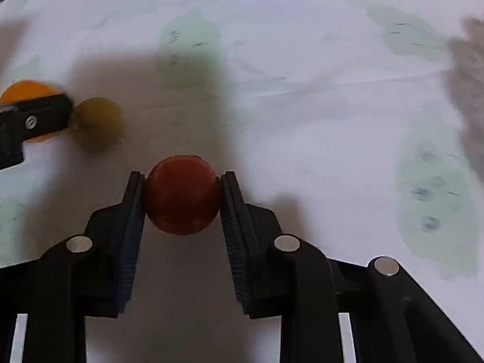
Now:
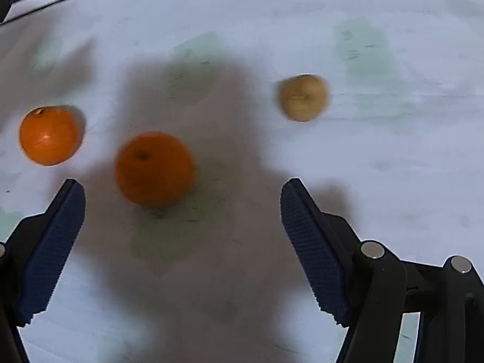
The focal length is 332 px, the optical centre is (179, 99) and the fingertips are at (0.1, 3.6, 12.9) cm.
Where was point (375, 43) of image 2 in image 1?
[205, 40]
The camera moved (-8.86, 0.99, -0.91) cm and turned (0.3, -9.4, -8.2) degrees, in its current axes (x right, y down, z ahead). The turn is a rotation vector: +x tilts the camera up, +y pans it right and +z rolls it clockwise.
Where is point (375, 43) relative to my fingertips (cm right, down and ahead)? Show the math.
Same point in image 1: (205, 40)
Lens distortion: too large to triangulate
Estimated depth ≈ 21.3 cm
Right of the camera ≈ 14.6 cm
Down from the camera ≈ -4.2 cm
Offset = (right, down, depth) - fingertips = (14.6, -4.2, 21.3) - (0.1, 3.6, 12.9) = (14.5, -7.8, 8.4) cm
Would closing now pinch that exact spot? no
